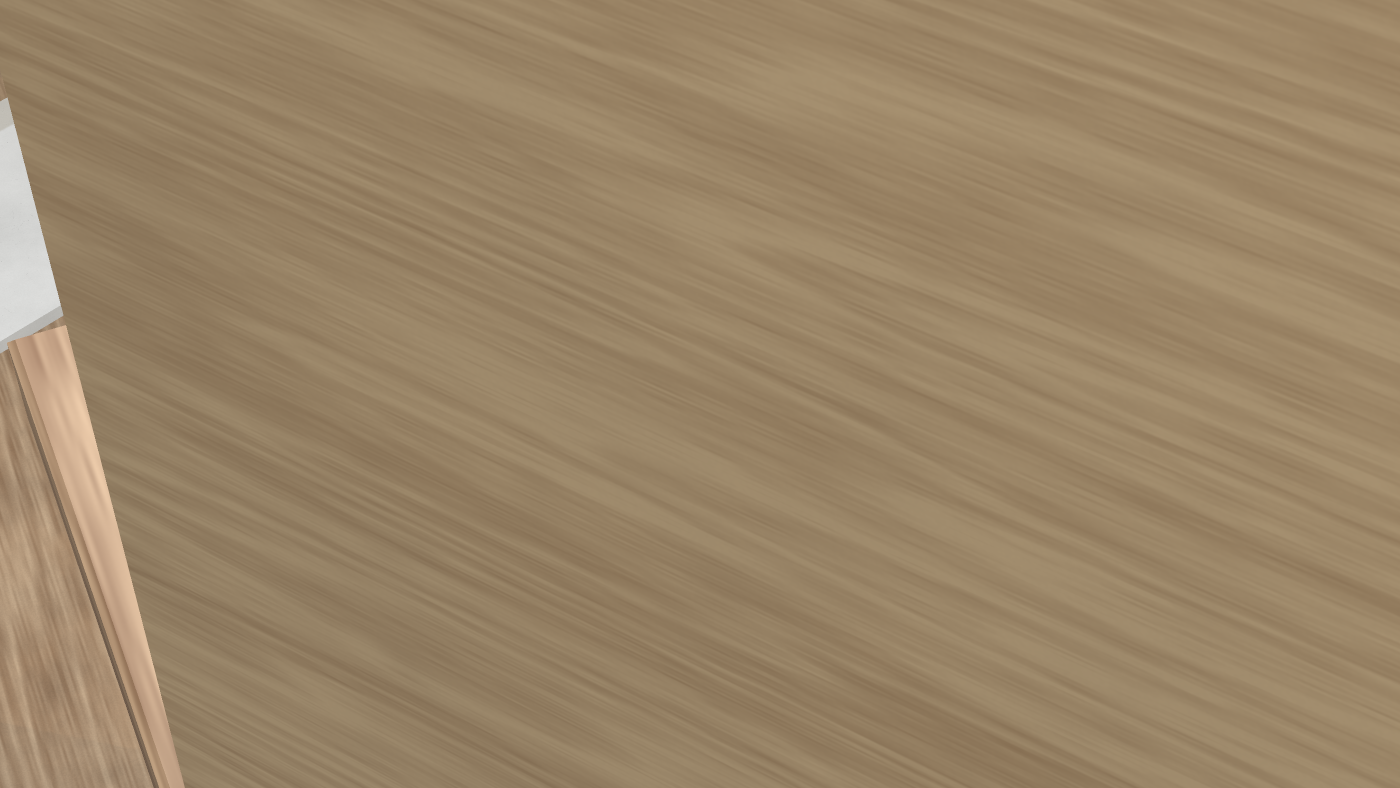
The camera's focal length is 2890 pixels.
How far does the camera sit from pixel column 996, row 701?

39.1 centimeters

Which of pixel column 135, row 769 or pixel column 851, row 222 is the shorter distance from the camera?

pixel column 851, row 222

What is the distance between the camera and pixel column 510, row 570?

44.2 centimeters

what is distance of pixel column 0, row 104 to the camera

178.0 centimeters

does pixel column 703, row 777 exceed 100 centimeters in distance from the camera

nope

